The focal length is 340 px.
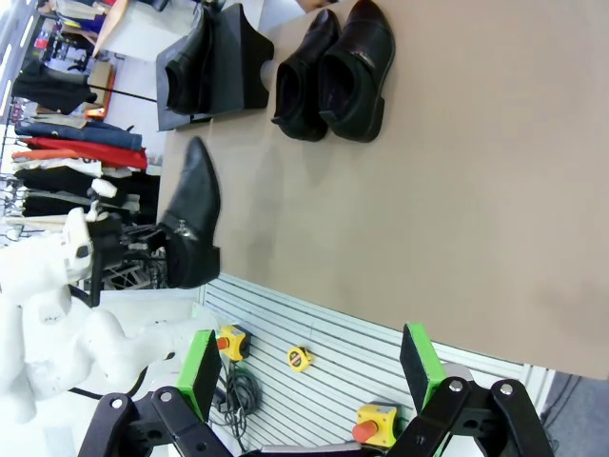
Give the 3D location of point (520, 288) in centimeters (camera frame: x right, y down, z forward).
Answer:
(27.4, 6.7, 38.1)

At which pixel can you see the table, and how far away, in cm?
(457, 190), 44.6 cm

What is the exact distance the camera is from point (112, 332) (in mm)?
803

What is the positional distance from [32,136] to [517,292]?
208.4 centimetres

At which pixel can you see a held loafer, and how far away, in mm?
[194, 228], 569 mm

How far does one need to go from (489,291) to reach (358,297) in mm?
214

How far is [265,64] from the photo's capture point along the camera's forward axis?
0.701m

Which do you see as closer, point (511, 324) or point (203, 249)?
point (511, 324)

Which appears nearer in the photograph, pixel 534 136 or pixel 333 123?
pixel 534 136

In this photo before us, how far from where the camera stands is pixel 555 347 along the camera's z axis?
1.117 feet

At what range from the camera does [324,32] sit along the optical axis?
1.827 ft

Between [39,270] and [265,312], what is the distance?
58.9 cm

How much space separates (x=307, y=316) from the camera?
809mm

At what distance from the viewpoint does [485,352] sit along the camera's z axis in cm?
40.6

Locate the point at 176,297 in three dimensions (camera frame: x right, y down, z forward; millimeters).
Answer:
(-842, 399, 2143)

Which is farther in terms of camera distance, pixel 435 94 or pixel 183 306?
pixel 183 306

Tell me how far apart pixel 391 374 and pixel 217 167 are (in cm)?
63.1

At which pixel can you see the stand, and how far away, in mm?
(240, 74), 665 mm

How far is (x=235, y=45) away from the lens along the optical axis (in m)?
0.653

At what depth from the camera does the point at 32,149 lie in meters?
1.393
